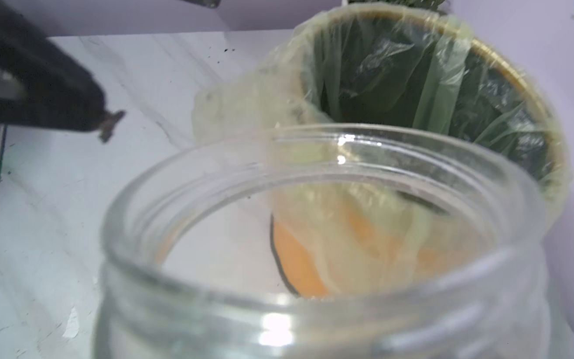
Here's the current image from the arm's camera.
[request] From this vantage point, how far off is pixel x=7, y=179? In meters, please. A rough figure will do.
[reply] ~0.44 m.
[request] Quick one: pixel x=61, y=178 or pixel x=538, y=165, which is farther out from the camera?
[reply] Pixel x=61, y=178.
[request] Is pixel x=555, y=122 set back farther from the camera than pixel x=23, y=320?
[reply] Nope.
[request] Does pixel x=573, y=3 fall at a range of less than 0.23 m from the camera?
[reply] Nope.
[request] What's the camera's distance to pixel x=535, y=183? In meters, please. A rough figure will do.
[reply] ~0.22 m.
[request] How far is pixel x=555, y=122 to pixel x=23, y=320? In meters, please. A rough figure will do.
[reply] ~0.56 m.
